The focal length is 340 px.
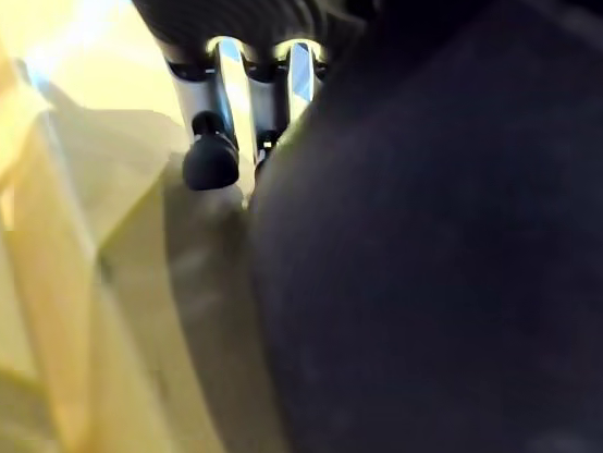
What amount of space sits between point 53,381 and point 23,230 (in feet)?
0.144

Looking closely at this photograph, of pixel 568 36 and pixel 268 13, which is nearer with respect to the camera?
pixel 568 36

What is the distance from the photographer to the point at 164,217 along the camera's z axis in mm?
108

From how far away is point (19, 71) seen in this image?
0.120 meters

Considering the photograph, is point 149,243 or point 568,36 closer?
point 568,36

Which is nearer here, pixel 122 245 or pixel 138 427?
pixel 138 427

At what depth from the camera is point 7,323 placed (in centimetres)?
8.3

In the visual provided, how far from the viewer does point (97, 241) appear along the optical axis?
0.314 ft

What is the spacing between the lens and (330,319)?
5.6 centimetres

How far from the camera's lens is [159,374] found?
0.079m

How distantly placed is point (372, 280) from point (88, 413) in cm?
7.4

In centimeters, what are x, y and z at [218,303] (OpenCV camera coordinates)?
(-2.3, 2.1, 9.4)

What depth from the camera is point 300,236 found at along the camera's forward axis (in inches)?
2.45

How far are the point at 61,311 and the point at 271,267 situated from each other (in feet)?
0.193

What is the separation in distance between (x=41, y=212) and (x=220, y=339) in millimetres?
63

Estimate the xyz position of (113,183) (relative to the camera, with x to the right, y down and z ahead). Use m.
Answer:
(-0.061, -0.014, 0.111)

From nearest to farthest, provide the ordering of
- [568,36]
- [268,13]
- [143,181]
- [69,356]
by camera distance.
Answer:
[568,36], [268,13], [69,356], [143,181]

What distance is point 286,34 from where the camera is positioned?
0.067 meters

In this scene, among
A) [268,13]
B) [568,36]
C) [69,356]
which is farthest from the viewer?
[69,356]

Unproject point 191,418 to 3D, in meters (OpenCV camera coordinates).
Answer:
(-0.025, 0.043, 0.076)

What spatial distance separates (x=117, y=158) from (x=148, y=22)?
6.3 cm

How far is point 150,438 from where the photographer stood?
0.071 m
